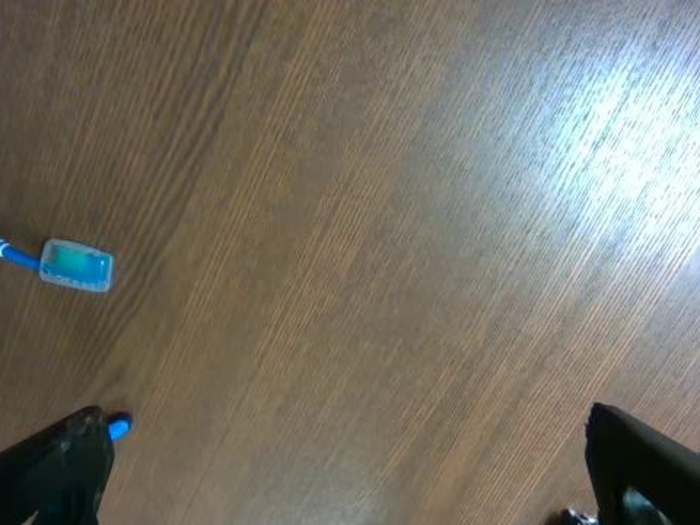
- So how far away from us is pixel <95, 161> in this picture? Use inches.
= 10.2
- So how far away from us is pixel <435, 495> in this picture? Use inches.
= 13.0
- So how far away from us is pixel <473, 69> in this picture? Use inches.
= 10.2
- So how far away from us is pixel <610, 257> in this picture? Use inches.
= 11.5
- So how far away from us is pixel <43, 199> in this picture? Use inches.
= 10.4
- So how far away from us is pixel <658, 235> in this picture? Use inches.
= 11.5
